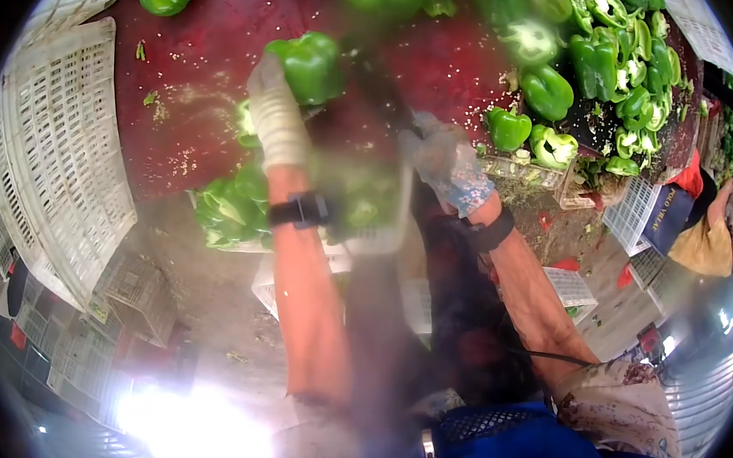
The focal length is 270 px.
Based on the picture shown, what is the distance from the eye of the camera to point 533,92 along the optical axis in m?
0.308

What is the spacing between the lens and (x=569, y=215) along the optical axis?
3.056 ft

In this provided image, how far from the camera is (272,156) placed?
235 mm

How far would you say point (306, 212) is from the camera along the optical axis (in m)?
0.251

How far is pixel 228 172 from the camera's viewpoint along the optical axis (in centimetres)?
41.9

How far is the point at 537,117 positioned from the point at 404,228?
35.6 centimetres

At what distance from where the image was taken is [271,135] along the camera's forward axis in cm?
23.4

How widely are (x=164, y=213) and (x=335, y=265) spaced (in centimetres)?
76.7

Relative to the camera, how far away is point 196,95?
0.321 m

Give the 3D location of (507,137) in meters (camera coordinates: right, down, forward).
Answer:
(0.232, -0.151, 0.372)

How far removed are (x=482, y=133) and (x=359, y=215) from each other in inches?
12.43

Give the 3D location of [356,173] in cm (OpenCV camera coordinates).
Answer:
(-1.8, -9.9, 46.4)

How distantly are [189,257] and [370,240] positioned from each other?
2.935ft

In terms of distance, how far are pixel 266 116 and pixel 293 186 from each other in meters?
0.077

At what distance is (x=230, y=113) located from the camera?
357mm

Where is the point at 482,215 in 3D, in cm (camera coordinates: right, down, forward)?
(12.0, -1.4, 25.6)

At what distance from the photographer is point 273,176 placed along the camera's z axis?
23.6 cm
